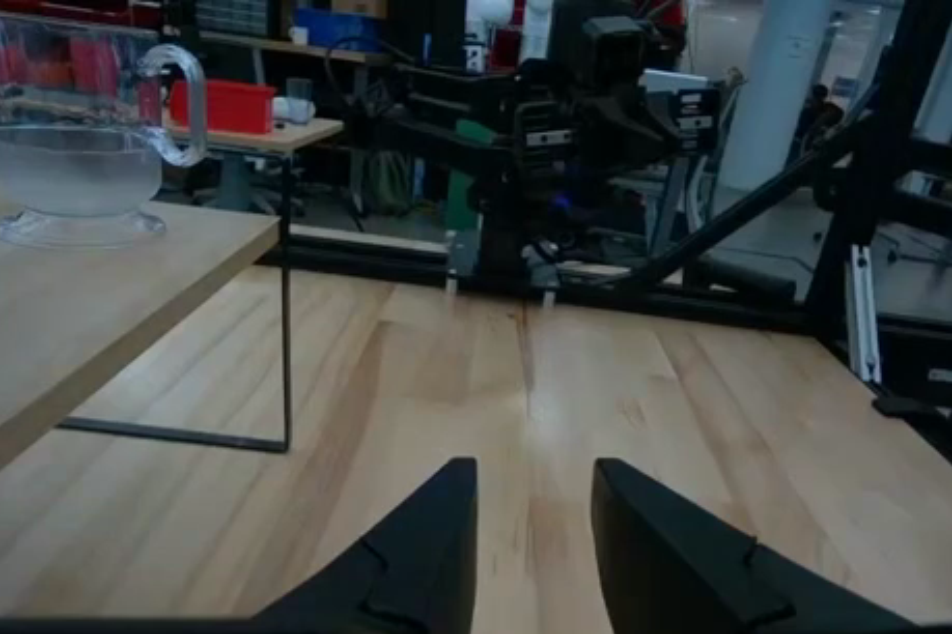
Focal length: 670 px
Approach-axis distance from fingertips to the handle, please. 7.8 in
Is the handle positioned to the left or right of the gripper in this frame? left
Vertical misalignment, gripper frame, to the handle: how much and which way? 3.4 in up
